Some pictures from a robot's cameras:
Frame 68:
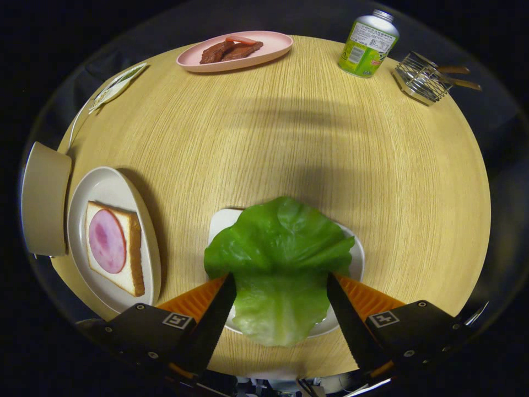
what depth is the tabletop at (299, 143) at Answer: 17.7 cm
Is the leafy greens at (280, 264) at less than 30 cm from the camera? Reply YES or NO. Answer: YES
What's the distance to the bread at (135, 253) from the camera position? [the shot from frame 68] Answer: 15.2 cm
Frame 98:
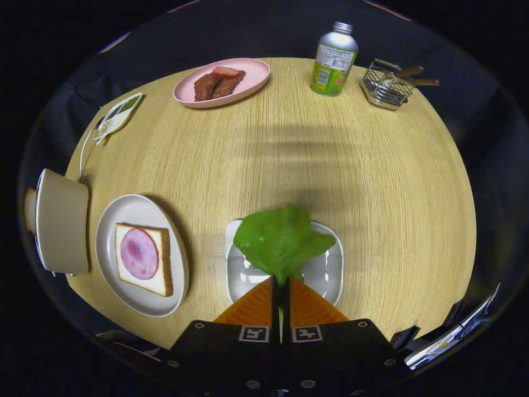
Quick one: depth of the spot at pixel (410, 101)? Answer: 28.0 cm
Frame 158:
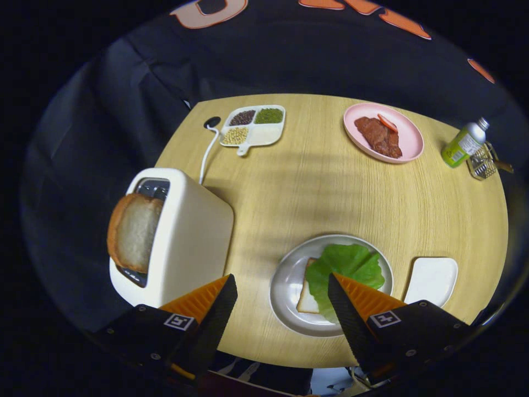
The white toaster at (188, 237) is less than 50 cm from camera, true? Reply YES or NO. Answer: YES
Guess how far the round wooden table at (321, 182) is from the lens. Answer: 34.3 cm
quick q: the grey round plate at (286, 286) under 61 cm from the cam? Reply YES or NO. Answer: YES
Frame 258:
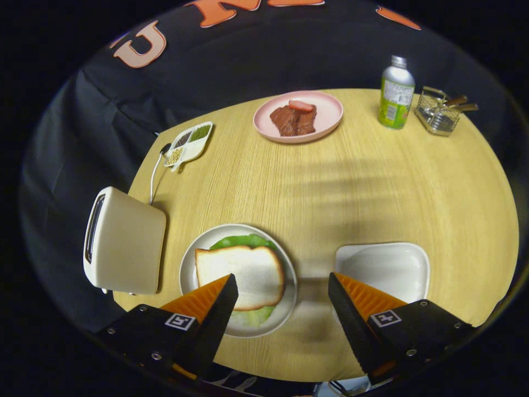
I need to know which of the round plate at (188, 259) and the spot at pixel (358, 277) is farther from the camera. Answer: the round plate at (188, 259)
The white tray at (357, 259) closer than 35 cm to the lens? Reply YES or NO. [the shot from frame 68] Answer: YES
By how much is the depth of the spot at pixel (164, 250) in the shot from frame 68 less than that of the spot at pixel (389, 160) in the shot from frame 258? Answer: 9.8 cm
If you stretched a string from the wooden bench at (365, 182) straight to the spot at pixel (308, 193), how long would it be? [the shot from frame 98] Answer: 8.7 cm
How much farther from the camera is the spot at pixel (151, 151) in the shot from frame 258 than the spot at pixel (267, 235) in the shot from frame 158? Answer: 32.4 cm
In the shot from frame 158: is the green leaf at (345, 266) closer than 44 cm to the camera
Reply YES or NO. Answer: YES
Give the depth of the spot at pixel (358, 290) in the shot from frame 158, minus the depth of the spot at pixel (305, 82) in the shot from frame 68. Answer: -10.1 cm
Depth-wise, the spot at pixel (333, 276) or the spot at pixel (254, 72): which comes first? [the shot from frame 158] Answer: the spot at pixel (333, 276)
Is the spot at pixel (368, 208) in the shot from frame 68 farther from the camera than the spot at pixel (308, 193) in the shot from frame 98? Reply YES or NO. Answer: NO
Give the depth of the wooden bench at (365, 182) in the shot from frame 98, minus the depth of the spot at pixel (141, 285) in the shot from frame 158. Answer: 6.2 cm
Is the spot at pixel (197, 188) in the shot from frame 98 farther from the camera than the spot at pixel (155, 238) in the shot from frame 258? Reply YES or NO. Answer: NO
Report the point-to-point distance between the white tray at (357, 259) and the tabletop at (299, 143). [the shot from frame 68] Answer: 14.3 cm
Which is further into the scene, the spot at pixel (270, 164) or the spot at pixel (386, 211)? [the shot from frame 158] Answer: the spot at pixel (270, 164)
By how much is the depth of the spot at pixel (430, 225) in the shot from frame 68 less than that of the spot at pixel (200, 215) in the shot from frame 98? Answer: 9.1 cm
